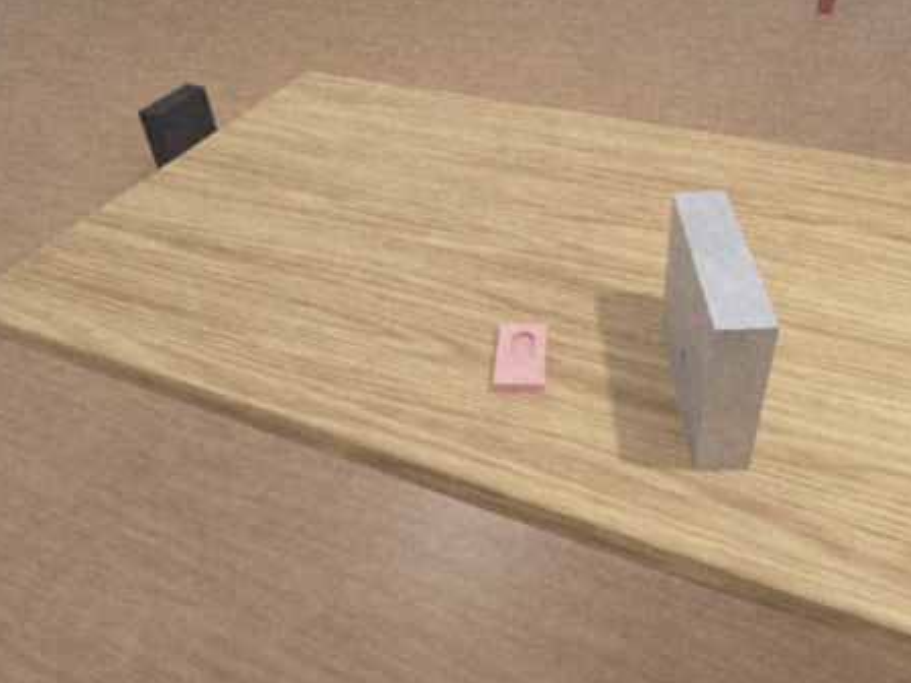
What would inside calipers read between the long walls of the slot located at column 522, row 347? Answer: ~2.1cm
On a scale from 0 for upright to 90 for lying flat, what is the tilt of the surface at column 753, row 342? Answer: ~0 degrees
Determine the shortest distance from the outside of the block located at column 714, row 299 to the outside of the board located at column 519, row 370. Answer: ~10.1cm
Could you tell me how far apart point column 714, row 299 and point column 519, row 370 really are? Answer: ~19.8cm
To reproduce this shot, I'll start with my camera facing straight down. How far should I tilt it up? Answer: ~50 degrees
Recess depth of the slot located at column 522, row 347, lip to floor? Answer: ~0.6cm
